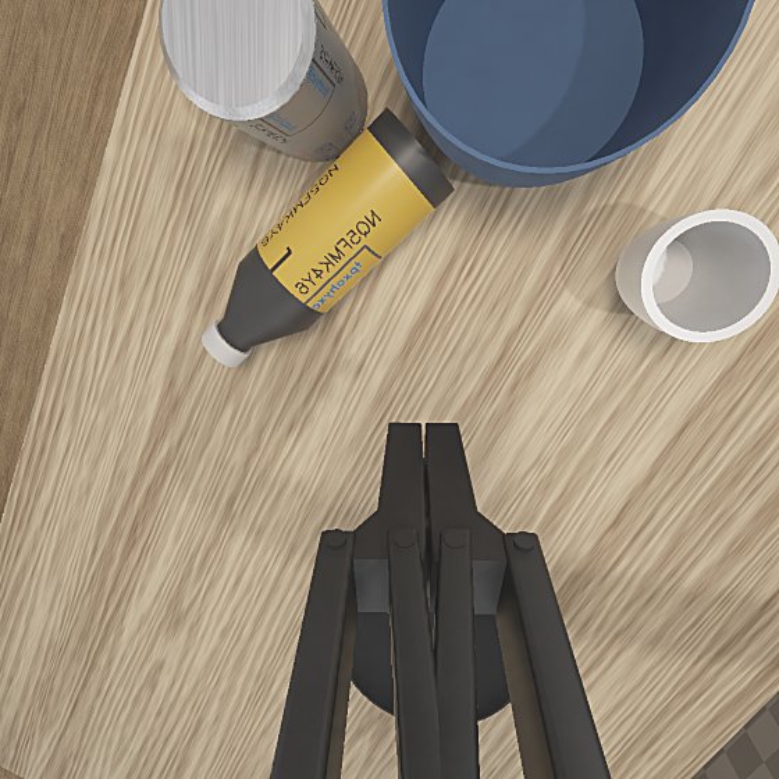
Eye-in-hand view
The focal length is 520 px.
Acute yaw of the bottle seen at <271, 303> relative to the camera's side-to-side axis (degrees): 42
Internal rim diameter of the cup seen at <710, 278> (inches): 2.0
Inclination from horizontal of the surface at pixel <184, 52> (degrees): 0
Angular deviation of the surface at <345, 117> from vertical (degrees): 0
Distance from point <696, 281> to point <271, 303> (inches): 9.8
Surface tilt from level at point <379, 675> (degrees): 49
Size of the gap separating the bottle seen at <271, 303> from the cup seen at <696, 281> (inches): 4.0
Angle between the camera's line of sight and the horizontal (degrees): 72
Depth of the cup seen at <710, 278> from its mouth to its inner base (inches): 2.7
